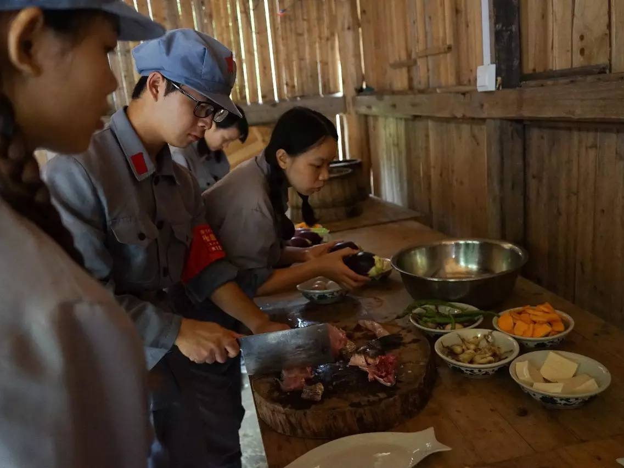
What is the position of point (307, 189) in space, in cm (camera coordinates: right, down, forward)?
(-2, -16, 196)

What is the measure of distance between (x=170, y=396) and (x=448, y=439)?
875 millimetres

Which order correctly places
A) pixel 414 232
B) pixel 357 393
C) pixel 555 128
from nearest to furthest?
pixel 357 393 < pixel 555 128 < pixel 414 232

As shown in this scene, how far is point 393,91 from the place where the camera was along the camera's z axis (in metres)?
3.79

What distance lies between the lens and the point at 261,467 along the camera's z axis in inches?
108

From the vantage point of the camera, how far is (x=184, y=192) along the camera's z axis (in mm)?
1719

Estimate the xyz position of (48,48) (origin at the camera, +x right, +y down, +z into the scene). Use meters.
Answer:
(-0.28, -0.19, 0.56)

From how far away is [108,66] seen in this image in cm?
64

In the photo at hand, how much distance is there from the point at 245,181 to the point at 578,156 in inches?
49.1

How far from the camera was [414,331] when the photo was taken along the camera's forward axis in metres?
1.60

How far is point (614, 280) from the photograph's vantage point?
190cm

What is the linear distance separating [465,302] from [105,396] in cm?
145

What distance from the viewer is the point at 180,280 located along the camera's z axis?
1.72 m

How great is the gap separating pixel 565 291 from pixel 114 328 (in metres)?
2.09

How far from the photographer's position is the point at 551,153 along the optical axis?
7.09 ft

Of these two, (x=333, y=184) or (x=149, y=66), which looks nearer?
(x=149, y=66)

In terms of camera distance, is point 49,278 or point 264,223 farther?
point 264,223

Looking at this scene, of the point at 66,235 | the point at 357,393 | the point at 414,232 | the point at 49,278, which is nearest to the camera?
the point at 49,278

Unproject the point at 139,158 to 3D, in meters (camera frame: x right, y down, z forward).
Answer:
(-0.48, -0.21, 1.49)

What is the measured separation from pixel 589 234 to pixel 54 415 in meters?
2.00

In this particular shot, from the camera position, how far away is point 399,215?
11.4 ft

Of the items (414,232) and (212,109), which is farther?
(414,232)

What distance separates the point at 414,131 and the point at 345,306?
1.86m
